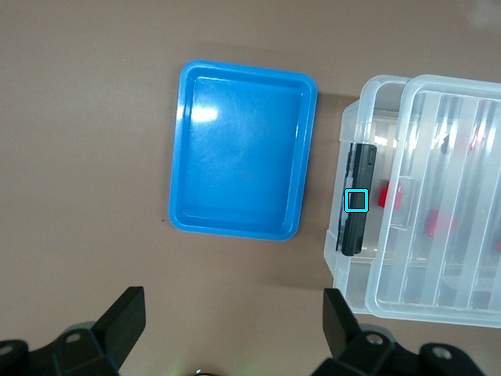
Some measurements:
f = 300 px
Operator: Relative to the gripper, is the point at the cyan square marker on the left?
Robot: No.
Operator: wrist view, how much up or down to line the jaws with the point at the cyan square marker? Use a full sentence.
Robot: For the arm to point straight at the point at the cyan square marker, its up/down shift in the gripper's own frame is 0.8 inches up.
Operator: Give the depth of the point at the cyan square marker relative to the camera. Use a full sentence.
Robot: The distance between the camera and the point at the cyan square marker comes out to 18.6 inches.
